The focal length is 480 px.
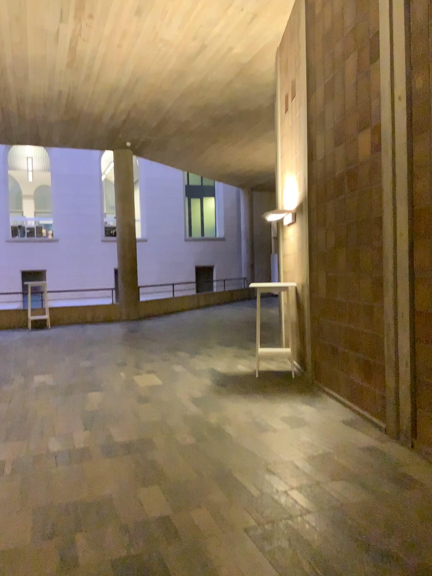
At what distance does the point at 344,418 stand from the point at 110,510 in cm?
234

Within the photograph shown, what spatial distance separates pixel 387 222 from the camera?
12.5 ft

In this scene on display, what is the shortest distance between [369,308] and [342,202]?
1129mm

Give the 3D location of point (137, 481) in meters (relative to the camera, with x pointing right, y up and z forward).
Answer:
(-0.51, -1.30, 3.13)

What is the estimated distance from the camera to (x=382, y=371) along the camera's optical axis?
397 centimetres

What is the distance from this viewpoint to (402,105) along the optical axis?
3.54m

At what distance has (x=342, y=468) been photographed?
3.29 metres

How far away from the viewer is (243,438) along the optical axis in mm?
3867

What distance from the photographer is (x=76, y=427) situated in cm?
419

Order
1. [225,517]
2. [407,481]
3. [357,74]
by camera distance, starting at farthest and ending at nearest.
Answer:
[357,74] → [407,481] → [225,517]

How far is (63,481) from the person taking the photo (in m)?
3.16

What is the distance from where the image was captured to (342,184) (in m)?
4.70

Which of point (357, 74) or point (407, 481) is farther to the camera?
point (357, 74)

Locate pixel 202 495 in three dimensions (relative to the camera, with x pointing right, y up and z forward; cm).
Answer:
(-8, -130, 294)

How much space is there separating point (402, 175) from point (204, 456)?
101 inches

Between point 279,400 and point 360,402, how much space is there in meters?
0.82

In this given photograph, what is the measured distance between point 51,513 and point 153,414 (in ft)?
5.89

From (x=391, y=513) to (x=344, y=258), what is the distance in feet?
8.46

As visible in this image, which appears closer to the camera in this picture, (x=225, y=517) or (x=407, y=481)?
(x=225, y=517)

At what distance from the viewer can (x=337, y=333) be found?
4.95 metres

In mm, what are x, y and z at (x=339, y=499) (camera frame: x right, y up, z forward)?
(739, -1290, 2846)

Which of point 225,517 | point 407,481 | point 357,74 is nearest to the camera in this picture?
point 225,517
